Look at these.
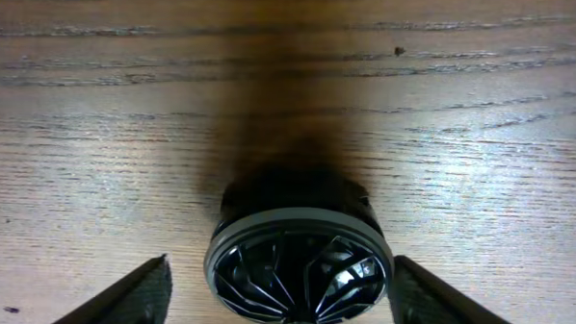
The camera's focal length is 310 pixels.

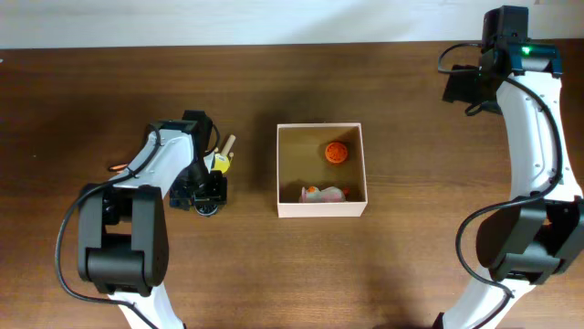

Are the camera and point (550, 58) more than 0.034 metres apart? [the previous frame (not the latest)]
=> Yes.
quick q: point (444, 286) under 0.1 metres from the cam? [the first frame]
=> Yes.
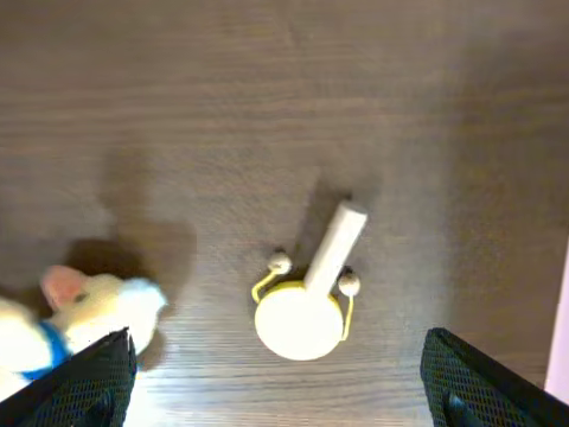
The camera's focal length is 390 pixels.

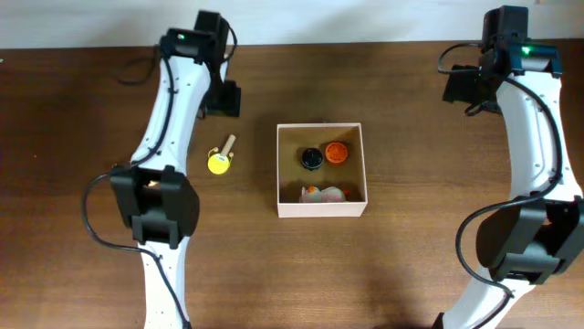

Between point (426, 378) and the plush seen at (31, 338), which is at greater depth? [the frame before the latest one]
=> Comparing the plush seen at (31, 338) and point (426, 378), the more distant object is the plush seen at (31, 338).
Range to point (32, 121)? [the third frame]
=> The depth at point (32, 121) is 0.214 metres.
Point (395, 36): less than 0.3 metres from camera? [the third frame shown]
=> Yes.
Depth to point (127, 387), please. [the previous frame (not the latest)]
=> From the lens, point (127, 387) is about 0.092 metres away.
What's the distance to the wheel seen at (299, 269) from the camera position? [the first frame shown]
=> The estimated depth of the wheel seen at (299, 269) from the camera is 0.076 metres.
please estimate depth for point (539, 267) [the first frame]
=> Seen from the camera, point (539, 267) lies at a depth of 0.118 metres.
